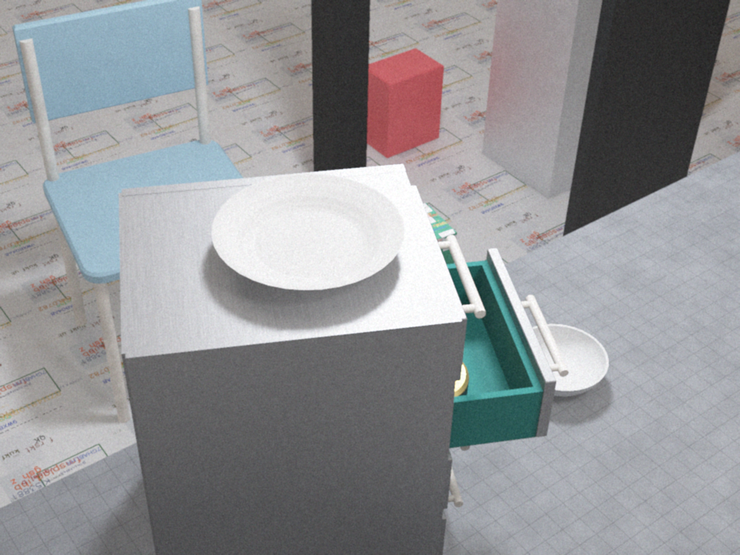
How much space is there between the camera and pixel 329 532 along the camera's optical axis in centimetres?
117.5

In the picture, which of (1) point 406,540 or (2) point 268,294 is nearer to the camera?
(2) point 268,294

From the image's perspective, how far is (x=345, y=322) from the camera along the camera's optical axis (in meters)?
1.006

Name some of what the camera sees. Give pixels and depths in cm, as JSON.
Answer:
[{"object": "plate", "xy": [308, 231], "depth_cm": 110.5}]

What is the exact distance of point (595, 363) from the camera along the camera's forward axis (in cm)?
154.3

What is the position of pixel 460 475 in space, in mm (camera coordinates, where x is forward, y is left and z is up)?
(1405, -117, -256)

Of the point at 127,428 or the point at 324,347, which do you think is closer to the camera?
the point at 324,347

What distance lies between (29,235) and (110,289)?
36.4cm

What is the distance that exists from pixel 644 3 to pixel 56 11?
2.606m

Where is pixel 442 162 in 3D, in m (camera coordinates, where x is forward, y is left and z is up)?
(3.497, -0.233, 0.370)

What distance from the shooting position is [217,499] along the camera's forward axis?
1.106 metres

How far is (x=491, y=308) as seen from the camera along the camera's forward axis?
1.266 m

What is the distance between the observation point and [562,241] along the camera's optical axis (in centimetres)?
179.4

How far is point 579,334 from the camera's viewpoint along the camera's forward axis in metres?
1.568

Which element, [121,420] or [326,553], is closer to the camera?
[326,553]

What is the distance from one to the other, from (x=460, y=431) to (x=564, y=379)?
1.428ft

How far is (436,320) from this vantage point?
3.315ft

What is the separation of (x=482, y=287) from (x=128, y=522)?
0.520 metres
